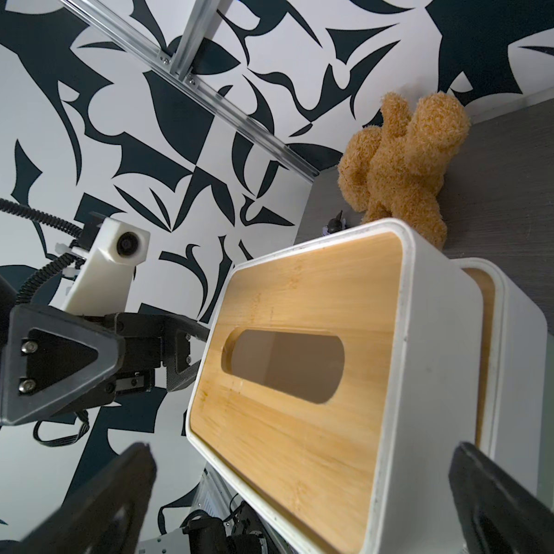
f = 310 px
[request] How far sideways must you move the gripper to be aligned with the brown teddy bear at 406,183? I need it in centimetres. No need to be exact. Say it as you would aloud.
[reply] fifteen centimetres right
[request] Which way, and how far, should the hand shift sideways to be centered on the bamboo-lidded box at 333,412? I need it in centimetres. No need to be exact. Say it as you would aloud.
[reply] one centimetre right
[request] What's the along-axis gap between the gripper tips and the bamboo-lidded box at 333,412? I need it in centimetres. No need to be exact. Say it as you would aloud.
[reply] three centimetres
